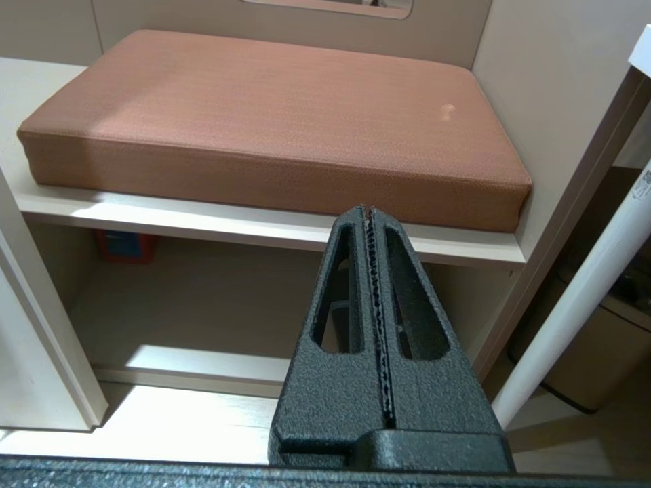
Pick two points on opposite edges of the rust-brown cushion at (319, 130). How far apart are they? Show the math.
True size ~ 66.1 cm
Edges: (46, 101), (515, 151)
Apparent size = sqrt((515 - 46)**2 + (151 - 101)**2) = 472 px
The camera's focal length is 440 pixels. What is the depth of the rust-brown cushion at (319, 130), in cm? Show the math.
Depth = focal length * true size / apparent size = 440 * 66.1 / 472 = 61.6 cm
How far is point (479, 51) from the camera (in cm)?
85.5
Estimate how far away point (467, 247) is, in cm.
59.8
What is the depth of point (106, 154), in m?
0.570
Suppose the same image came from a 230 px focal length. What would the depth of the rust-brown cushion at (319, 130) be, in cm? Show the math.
Depth = focal length * true size / apparent size = 230 * 66.1 / 472 = 32.2 cm
